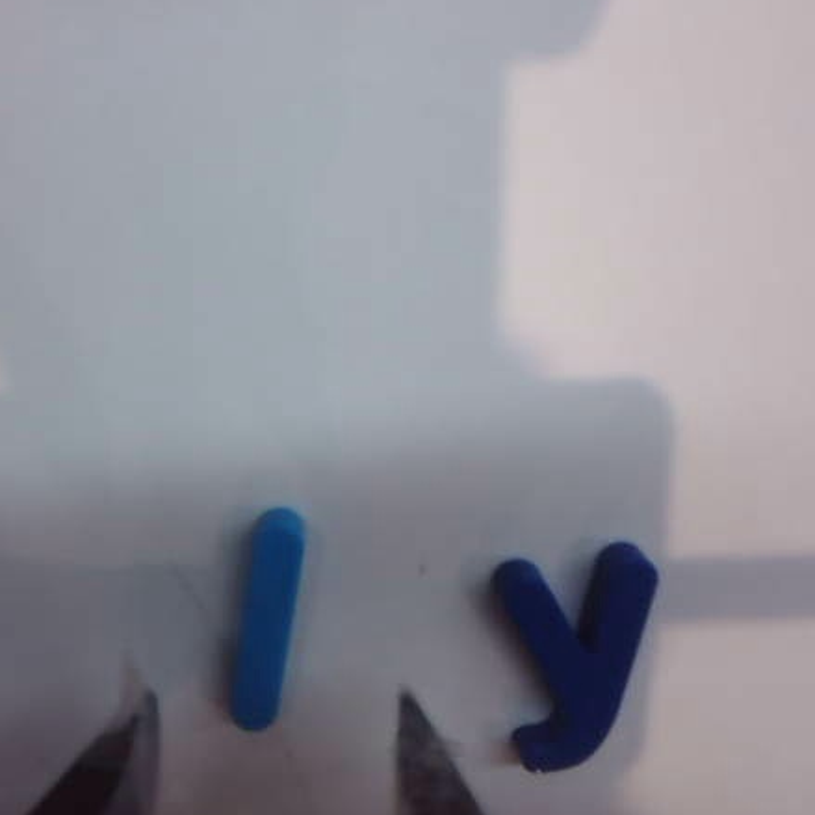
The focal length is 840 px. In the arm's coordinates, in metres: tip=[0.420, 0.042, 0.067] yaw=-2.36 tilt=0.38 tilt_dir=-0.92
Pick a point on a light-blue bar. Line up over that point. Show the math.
Light-blue bar: at (264, 619)
Going straight down, the gripper lands at: (283, 611)
Error right in the picture ≈ -0.003 m
Error up in the picture ≈ -0.001 m
Picture right, in the arm's axes = (cos(yaw), sin(yaw)) = (cos(-2.36), sin(-2.36)) = (-0.710, -0.704)
Picture up, in the arm's axes = (-sin(yaw), cos(yaw)) = (0.704, -0.710)
Move = error right × picture right + error up × picture up = -0.003 × (-0.710, -0.704) + (-0.001) × (0.704, -0.710) = (0.001, 0.003) m
New position = tip + move = (0.420, 0.042) + (0.001, 0.003) = (0.421, 0.045) m
Distance to move = √(0.001² + 0.003²) = 0.003 m
Lined up before the move (within 0.02 m)? 0.003 < 0.02, so yes
